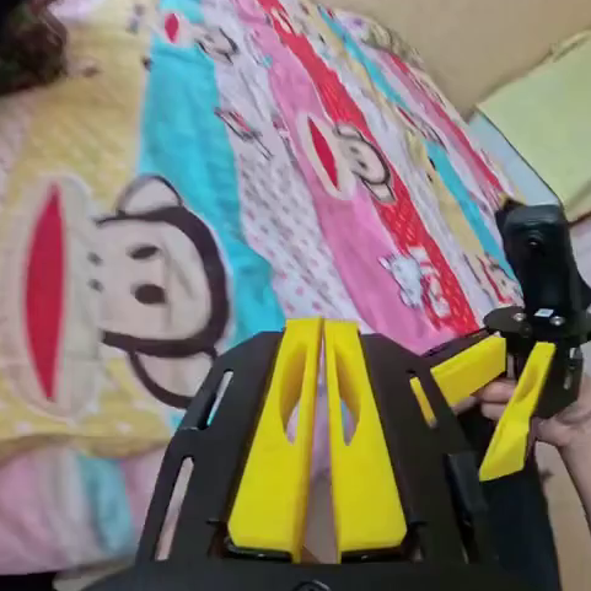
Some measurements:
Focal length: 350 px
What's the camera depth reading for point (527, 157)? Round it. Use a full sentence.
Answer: The camera's distance to point (527, 157) comes out to 175 cm.
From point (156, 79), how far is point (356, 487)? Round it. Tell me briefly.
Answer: Straight-line distance, point (156, 79) to point (356, 487): 55 cm.
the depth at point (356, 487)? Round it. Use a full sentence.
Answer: Relative to the camera, point (356, 487) sits at a depth of 7 cm.
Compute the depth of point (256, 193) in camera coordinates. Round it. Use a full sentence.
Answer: The z-distance from the camera to point (256, 193) is 39 cm.
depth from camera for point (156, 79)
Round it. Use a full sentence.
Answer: In this image, the depth of point (156, 79) is roughly 43 cm.
